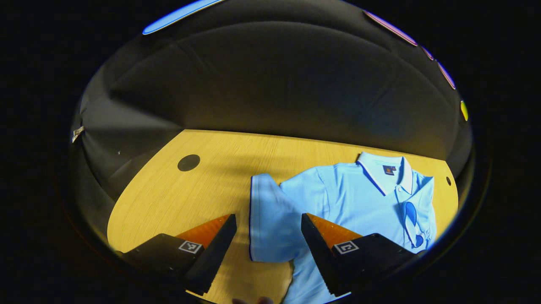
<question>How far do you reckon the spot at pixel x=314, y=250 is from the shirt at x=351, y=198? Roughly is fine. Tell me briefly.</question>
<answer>approx 6 inches</answer>
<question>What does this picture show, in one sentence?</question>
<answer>It shows a gripper's fisheye view of a light-blue collared shirt laid out on a light wooden table.</answer>
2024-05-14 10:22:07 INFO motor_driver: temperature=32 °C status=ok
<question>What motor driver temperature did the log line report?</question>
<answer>32 °C</answer>
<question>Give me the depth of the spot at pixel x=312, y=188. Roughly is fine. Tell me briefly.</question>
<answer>I'd say 9 inches.</answer>
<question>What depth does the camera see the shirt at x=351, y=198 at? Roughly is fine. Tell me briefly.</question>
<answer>8 inches or so.</answer>
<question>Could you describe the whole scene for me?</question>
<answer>A light-blue polo shirt lies on a pale wooden tabletop, with two dark and orange gripper fingers reaching in from the bottom of the view. Behind the table is a dark, soft-looking surface, and the round fisheye view is surrounded by black.</answer>
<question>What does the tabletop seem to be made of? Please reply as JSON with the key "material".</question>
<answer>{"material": "wood or wood-look laminate"}</answer>
